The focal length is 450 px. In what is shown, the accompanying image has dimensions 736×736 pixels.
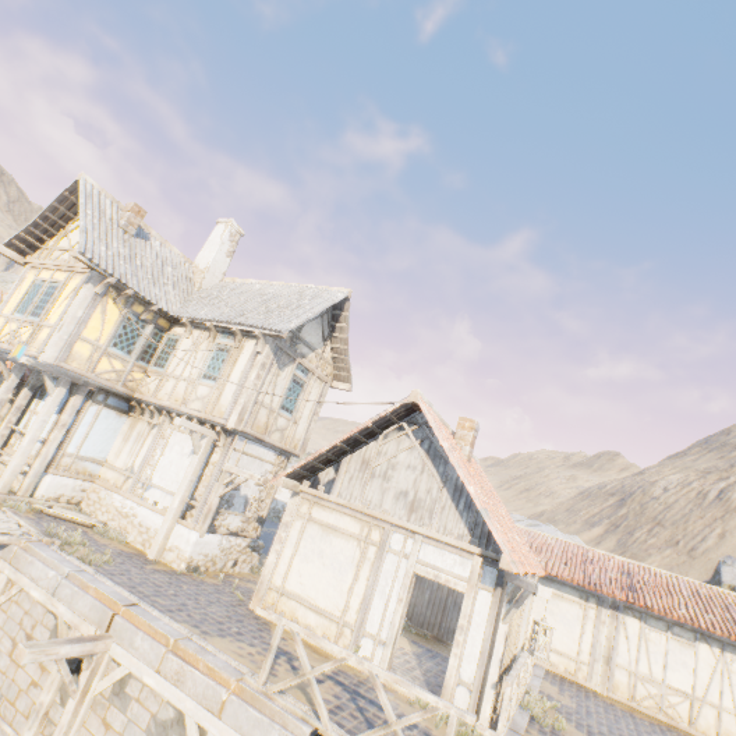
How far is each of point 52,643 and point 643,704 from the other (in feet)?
55.4

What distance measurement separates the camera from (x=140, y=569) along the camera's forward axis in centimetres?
1139

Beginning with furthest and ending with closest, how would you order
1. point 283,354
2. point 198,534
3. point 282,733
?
point 283,354 > point 198,534 > point 282,733

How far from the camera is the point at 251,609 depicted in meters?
11.3

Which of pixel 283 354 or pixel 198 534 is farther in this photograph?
pixel 283 354

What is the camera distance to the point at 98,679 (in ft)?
26.1

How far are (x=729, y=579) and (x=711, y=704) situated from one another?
1352 centimetres

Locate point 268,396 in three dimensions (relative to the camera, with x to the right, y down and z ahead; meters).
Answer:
(-3.19, 0.91, 14.43)

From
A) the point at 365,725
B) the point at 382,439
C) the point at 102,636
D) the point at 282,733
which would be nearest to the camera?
the point at 282,733

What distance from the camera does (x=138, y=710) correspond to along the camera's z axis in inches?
298

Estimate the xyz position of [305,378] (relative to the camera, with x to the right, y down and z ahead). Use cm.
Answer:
(-221, 36, 1602)

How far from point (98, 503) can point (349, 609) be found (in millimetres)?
9290

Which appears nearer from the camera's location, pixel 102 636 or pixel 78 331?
pixel 102 636

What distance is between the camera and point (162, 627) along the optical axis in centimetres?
810

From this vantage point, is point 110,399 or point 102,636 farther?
point 110,399

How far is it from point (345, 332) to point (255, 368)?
13.5 feet

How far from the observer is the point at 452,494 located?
10277 millimetres

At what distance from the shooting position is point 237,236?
19535 mm

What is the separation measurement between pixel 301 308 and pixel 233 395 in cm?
369

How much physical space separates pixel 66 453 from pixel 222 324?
6.29 meters

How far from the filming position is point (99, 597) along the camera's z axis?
8750mm

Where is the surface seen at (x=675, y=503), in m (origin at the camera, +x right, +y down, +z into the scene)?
(39.62, 17.48, 57.25)

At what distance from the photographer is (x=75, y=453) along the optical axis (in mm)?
14622
